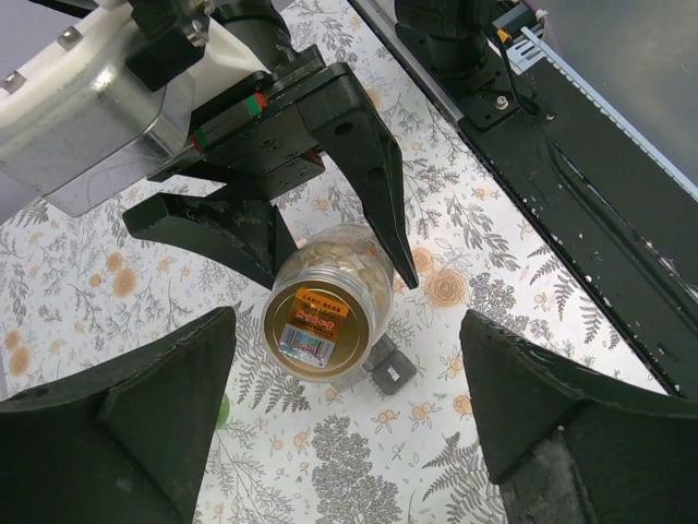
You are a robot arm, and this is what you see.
Find the distance between point [287, 381] and point [659, 134]. Measure in cm. Reply in plain English. Close to 45.8 cm.
Looking at this photo, what's the depth of point [351, 63], in cm? Reply in plain English. Depth: 56.4 cm.
depth of point [580, 257]
Measure in cm. Reply in plain English. Approximately 41.0 cm.
I want the one farther from the camera, point [80, 97] or point [608, 477]. Reply in plain English. Point [80, 97] is further.
